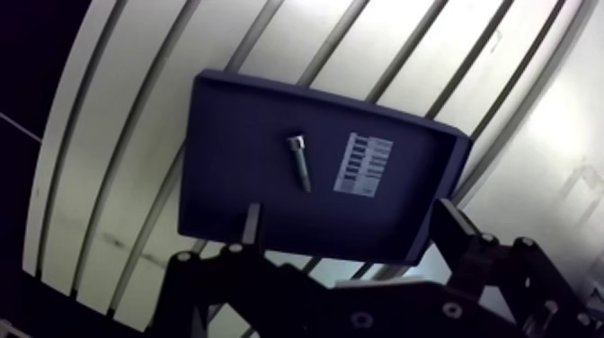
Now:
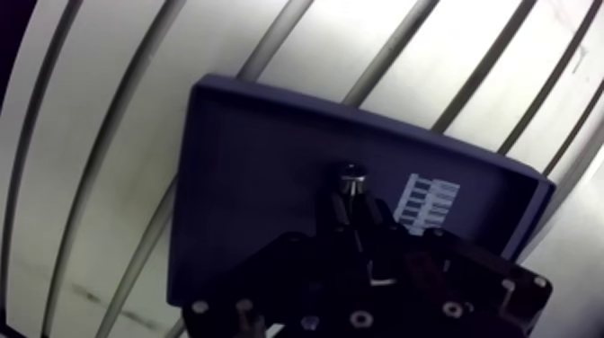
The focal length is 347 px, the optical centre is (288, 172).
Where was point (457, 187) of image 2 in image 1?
[391, 143]
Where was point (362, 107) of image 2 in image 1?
[311, 86]
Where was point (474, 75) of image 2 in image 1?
[398, 58]
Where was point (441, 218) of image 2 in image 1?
[381, 168]
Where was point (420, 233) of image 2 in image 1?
[364, 180]
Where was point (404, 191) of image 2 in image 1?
[347, 147]
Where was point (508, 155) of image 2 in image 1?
[436, 118]
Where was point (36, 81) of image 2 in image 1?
[82, 77]
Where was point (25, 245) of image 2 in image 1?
[66, 204]
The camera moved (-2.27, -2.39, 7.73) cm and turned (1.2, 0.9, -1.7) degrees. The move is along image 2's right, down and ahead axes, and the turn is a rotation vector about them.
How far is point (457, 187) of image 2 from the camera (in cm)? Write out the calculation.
Match in image 1: (391, 143)
Lens distortion: too large to triangulate
Depth ≈ 18.6 cm
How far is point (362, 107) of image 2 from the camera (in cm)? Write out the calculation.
Match in image 1: (311, 86)
Lens distortion: small
With the camera's turn undone = (311, 86) rotated by (-1.2, -0.9, 1.7) degrees = (308, 94)
Parallax in x = 308 - 362 = -54 px
Pixels from centre = 308 - 288 = 20 px
Depth = (focal length · move right - pixels from centre · move ahead) / parallax = (347 · (-2.27) - 20 · 7.73) / (-54) = (-787.69 - 154.6) / (-54) = -942.29 / (-54) = 17.4 cm
